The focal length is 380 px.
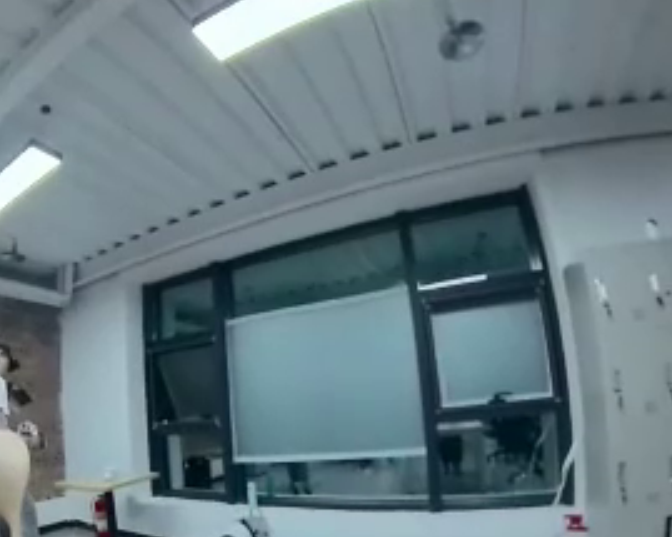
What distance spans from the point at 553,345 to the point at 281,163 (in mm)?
2219

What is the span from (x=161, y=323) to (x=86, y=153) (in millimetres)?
1899

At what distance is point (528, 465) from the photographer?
2283 millimetres

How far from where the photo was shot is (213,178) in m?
2.718

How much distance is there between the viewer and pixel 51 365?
3.205m

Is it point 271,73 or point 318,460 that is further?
point 318,460

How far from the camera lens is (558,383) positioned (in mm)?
2317

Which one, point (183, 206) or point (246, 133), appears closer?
point (246, 133)

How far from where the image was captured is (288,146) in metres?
2.558

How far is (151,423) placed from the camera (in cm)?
308.7

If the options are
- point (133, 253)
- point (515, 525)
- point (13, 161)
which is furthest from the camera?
point (133, 253)

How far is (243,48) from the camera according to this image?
134.3cm

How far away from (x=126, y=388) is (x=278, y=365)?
148.1 centimetres

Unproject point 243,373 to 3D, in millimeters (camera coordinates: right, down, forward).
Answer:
(-769, 875, 3015)

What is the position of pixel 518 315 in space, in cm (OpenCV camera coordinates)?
(126.1, 28.5, 255.4)

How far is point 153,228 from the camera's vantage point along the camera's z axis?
3.211m

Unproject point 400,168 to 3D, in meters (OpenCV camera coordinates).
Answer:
(0.449, -0.687, 2.673)

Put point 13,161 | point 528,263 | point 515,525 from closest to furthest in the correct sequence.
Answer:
point 13,161 → point 515,525 → point 528,263

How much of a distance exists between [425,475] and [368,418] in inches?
23.06

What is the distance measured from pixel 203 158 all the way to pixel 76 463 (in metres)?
3.278

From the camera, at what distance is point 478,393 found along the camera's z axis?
8.125 ft

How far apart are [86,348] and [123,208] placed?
1.599 metres
